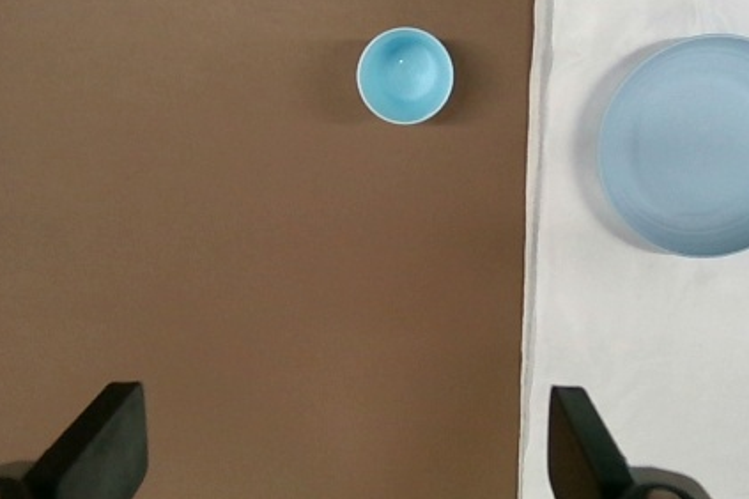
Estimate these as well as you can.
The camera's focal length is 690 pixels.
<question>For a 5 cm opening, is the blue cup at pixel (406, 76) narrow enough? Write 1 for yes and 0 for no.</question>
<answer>0</answer>
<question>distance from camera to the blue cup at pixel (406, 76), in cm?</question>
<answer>60.8 cm.</answer>
